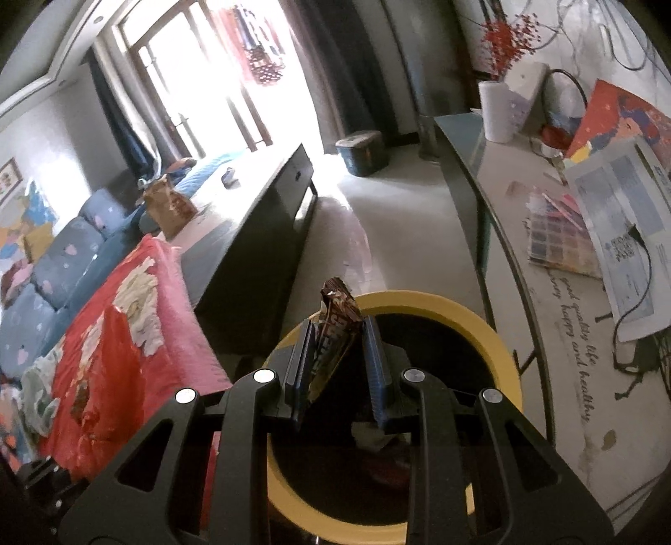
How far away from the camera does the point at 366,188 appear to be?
1.527 meters

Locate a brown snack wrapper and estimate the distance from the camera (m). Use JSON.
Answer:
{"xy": [336, 319], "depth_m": 0.117}

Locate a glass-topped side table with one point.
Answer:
(542, 321)

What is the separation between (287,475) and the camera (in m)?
0.192

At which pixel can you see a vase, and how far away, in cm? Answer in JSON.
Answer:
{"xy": [499, 109], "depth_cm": 54.3}

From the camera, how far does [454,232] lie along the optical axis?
1026mm

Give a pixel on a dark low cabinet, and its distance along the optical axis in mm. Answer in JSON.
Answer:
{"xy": [260, 235], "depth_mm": 893}

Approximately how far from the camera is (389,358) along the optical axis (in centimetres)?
9.0

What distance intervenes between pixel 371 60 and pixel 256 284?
1.619 metres

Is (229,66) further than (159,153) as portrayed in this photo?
No

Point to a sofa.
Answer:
(50, 268)

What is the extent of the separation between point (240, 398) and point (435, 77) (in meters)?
1.672

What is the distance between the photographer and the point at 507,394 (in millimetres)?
163

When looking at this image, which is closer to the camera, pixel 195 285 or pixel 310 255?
pixel 195 285

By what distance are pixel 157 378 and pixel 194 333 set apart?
0.166m

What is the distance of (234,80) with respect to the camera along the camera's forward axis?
177.3 centimetres

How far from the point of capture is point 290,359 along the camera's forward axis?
0.091m

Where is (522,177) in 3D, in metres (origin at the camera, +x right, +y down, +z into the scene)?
(0.439, -0.211, 0.467)

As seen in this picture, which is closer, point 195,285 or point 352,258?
point 195,285

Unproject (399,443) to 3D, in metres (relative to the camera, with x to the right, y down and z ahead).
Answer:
(0.102, 0.283, 0.335)

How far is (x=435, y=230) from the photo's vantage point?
107.4 centimetres

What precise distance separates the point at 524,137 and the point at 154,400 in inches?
41.09
